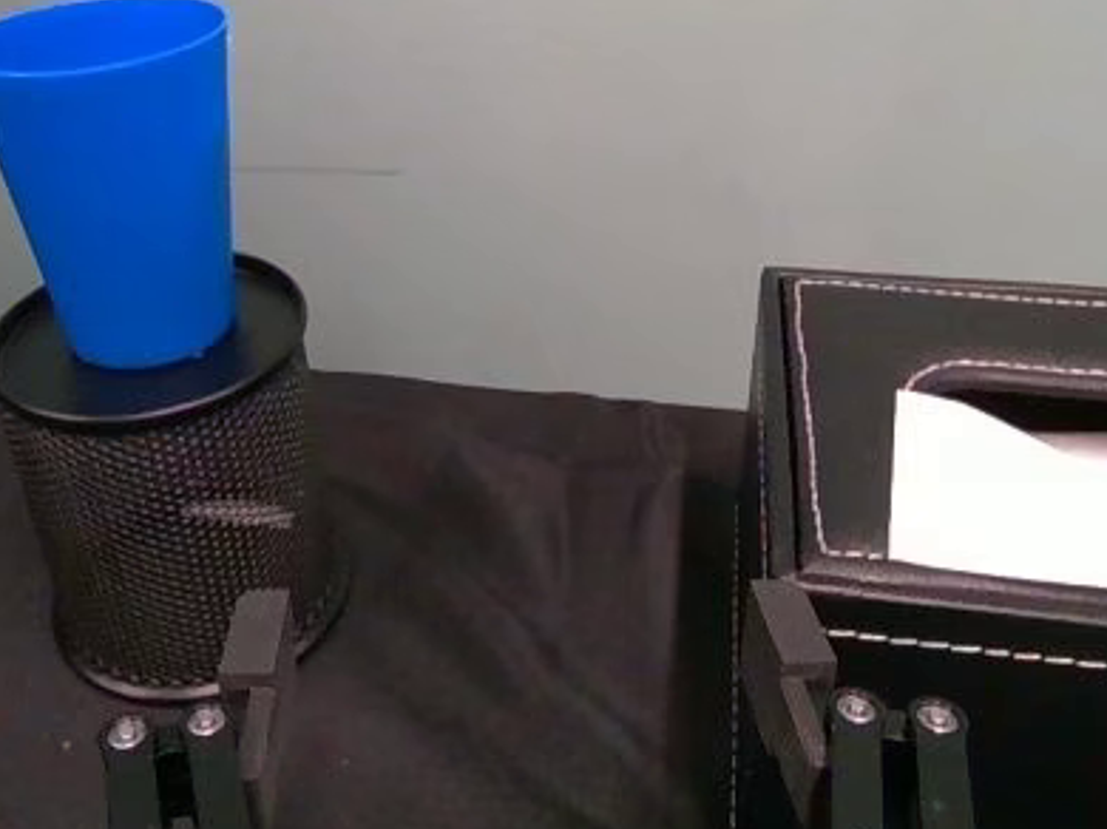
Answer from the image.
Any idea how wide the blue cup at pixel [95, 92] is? 0.051 meters
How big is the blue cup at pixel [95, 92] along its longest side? 0.093 meters
